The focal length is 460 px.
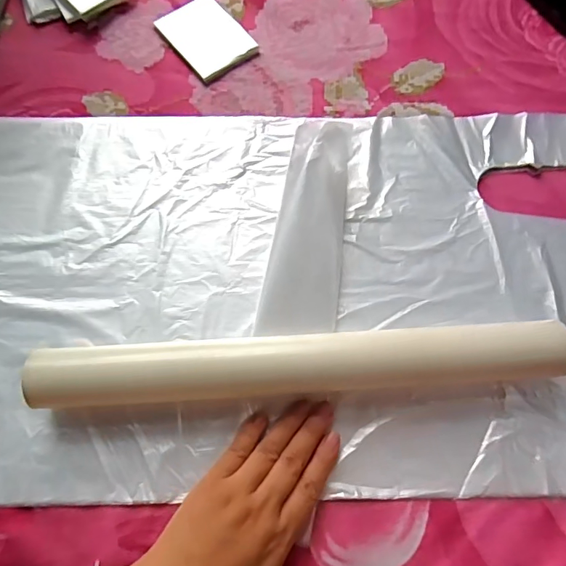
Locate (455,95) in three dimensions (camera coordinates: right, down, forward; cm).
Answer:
(15.5, -16.8, 41.0)

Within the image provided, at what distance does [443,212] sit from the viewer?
1.231 feet

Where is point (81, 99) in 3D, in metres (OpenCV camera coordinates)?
(-0.179, -0.163, 0.406)

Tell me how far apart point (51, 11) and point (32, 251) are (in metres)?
0.234

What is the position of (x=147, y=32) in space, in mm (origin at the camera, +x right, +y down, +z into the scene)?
(-127, -234, 427)

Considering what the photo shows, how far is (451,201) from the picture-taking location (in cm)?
37.8

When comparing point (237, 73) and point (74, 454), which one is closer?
point (74, 454)

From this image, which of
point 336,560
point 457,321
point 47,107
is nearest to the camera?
point 336,560

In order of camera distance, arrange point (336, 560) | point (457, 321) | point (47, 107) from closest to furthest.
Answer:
1. point (336, 560)
2. point (457, 321)
3. point (47, 107)

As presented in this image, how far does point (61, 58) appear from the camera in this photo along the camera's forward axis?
0.420 metres

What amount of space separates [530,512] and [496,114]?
12.28 inches

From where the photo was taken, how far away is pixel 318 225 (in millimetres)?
350

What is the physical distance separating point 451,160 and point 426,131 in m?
0.033

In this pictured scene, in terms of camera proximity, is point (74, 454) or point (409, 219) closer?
point (74, 454)

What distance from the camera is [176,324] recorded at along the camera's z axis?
346 mm

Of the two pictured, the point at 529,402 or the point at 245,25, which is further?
the point at 245,25

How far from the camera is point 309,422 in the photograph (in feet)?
1.034

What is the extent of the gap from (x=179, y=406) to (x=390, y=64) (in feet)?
1.152

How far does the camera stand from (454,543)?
0.989 feet

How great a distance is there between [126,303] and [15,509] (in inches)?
6.07

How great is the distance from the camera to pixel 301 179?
35.5cm

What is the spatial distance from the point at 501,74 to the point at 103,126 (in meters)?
0.360

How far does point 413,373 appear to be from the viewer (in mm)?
329
